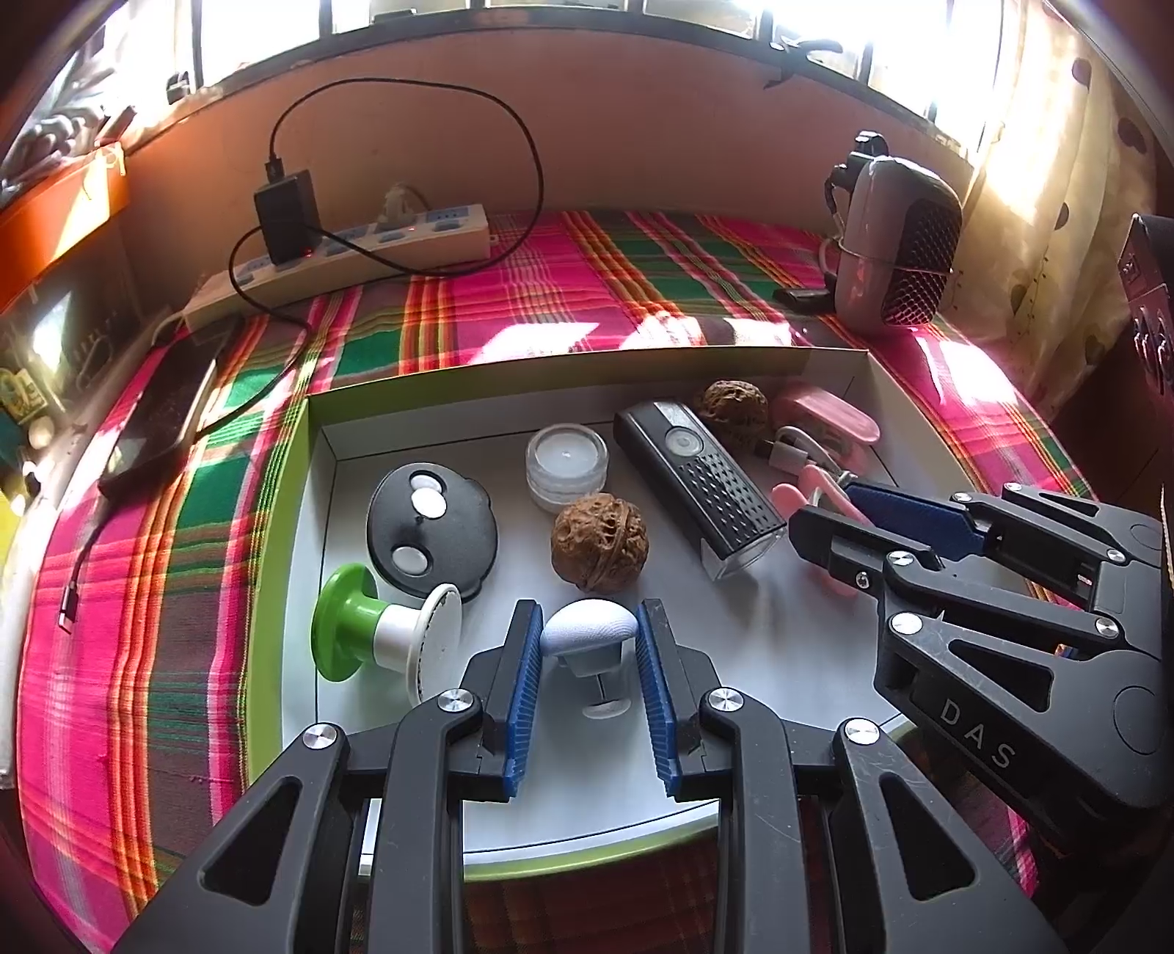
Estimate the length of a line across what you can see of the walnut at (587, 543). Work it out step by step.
Actual size ≈ 2.7 cm
Edge pixels: (551, 543), (647, 543)
Apparent size = 647 - 551 = 96 px
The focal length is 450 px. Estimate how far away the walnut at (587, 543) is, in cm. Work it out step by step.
Distance from the camera = focal length · actual size / apparent size = 450 · 2.7 / 96 = 12.7 cm
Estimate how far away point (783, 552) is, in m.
0.15
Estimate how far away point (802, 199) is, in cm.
39.2
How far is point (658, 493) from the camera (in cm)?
14.9
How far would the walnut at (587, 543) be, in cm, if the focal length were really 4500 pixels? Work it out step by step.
Distance from the camera = focal length · actual size / apparent size = 4500 · 2.7 / 96 = 126.6 cm
